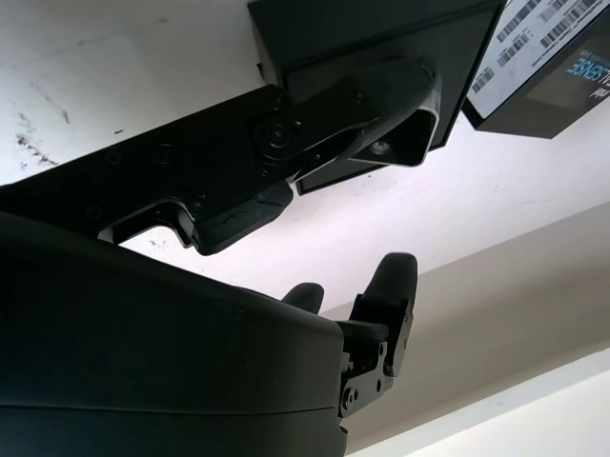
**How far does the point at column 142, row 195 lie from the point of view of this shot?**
0.075 m.

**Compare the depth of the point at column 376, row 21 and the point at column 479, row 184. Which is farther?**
The point at column 479, row 184.

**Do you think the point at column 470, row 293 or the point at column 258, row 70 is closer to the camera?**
The point at column 258, row 70.

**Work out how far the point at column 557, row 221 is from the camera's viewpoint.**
0.745 m.

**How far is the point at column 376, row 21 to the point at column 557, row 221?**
0.775 m.

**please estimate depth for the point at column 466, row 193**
0.416 m.

